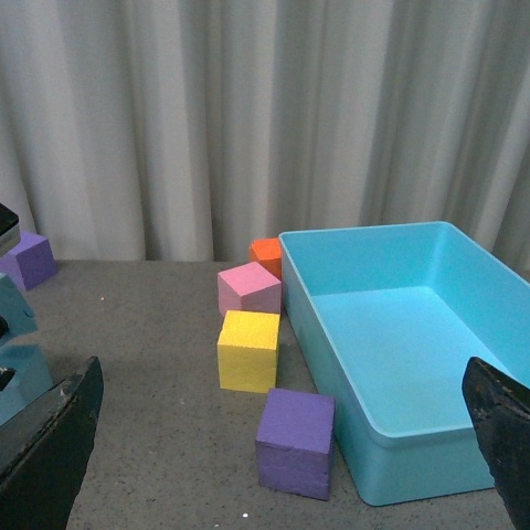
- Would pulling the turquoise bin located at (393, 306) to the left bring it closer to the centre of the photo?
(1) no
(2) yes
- 2
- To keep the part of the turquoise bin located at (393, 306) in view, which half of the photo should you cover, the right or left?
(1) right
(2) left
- 2
